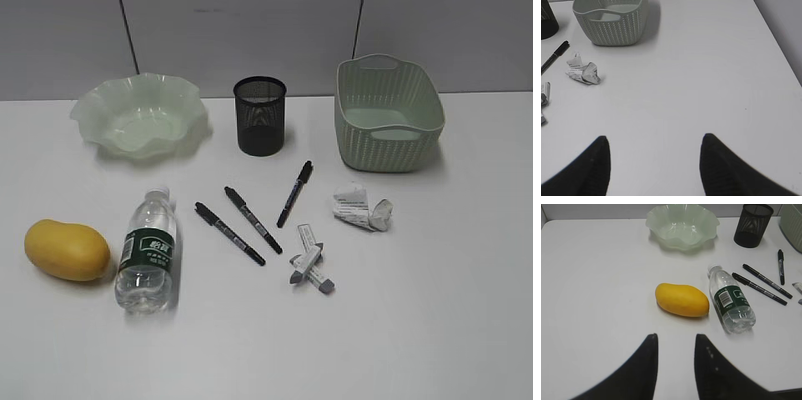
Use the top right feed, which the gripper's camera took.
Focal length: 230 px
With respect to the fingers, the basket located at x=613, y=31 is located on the left.
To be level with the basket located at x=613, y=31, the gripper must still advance 16.3 inches.
